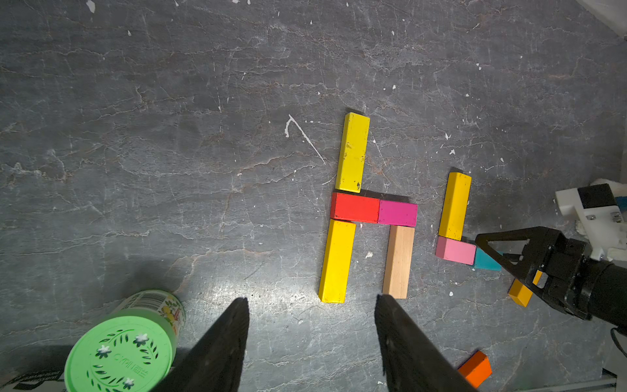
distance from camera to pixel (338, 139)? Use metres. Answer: About 0.275 metres.
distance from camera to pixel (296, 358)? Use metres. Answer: About 0.258 metres.
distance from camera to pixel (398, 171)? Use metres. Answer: About 0.303 metres.
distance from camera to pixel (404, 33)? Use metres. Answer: About 0.306 metres.
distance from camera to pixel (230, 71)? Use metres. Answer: About 0.236 metres.
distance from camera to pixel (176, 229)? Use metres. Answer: About 0.220 metres.
